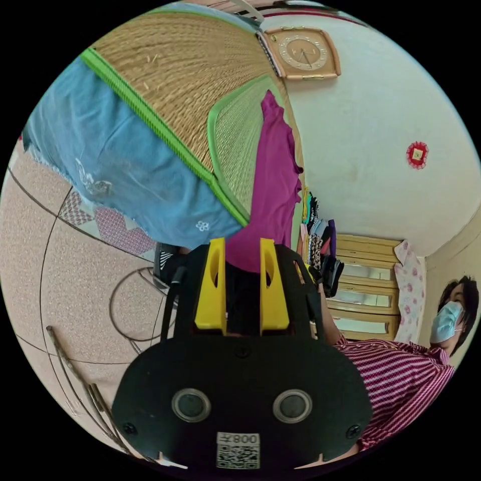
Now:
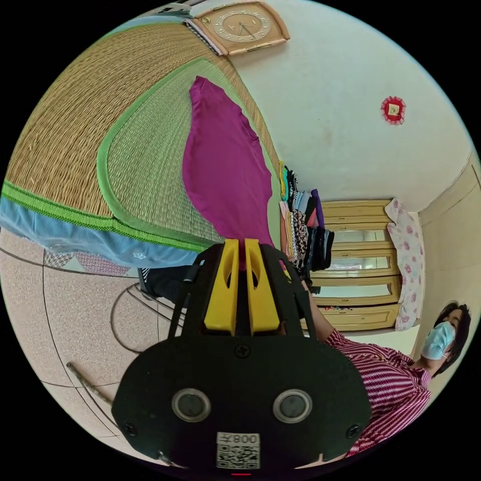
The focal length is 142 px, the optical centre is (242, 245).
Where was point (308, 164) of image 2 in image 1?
[331, 195]
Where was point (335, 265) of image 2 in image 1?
[338, 297]
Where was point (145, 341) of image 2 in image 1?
[139, 329]
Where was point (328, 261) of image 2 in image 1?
[334, 290]
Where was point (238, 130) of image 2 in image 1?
[286, 148]
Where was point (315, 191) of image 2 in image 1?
[332, 221]
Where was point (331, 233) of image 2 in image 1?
[342, 264]
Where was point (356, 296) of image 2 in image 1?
[353, 330]
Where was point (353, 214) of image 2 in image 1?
[364, 250]
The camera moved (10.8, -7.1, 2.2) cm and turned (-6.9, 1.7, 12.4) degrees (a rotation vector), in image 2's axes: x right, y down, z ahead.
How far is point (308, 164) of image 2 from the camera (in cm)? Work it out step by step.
Match in image 1: (331, 195)
Lens distortion: too large to triangulate
Estimated depth ≈ 140.4 cm
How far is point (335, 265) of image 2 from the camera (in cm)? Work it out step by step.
Match in image 1: (338, 297)
Lens distortion: too large to triangulate
Estimated depth ≈ 193.1 cm
